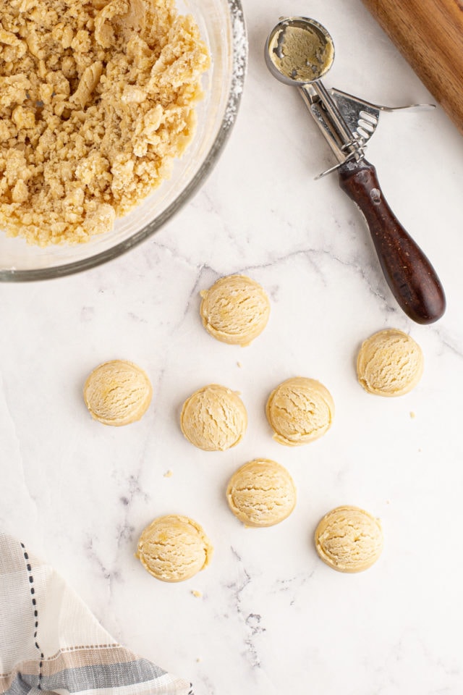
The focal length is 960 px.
the wooden scoop handle at pixel (395, 246) actual length:
10.2 cm.
the ball of dough at pixel (173, 548) real width:
4.4 cm.
the ball of dough at pixel (173, 548) camera distance:
55.9 cm.
line length the wooden scoop handle at pixel (395, 246) to the ball of dough at pixel (173, 548):
21.6 cm.
